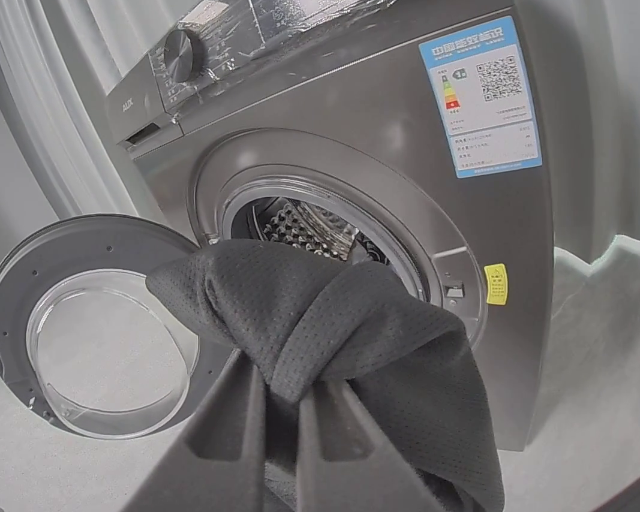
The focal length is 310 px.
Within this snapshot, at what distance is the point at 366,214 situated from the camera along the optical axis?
324mm

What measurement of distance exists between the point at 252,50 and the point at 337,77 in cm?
8.2

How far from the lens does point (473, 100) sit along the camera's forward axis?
7.66 inches

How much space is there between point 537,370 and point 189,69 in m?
0.532

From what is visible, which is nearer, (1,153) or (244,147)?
(244,147)

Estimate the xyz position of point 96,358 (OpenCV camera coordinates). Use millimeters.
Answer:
(-377, 201, 468)

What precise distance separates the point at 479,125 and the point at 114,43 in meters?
1.375

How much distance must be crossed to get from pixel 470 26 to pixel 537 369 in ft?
1.269

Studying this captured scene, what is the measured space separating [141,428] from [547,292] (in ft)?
2.035

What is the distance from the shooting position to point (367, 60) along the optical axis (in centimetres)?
20.5

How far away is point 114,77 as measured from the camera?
3.286 feet

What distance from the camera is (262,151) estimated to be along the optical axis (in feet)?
1.093

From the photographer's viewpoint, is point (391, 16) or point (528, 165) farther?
point (528, 165)

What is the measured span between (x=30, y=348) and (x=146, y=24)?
1.075 m

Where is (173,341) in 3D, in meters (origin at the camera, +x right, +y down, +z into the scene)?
(-0.254, 0.163, 0.529)

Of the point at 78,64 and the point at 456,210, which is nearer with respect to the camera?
the point at 456,210

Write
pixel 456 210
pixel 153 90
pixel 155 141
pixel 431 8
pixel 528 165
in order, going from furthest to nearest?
1. pixel 155 141
2. pixel 153 90
3. pixel 456 210
4. pixel 528 165
5. pixel 431 8

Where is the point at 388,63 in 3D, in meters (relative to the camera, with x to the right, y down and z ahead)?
(0.055, -0.138, 0.200)

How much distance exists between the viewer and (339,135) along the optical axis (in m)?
0.265

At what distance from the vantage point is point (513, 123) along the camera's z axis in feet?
0.635

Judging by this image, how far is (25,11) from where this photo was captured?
89.0 cm

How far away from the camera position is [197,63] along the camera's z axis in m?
0.259

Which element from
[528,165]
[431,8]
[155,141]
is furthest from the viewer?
[155,141]
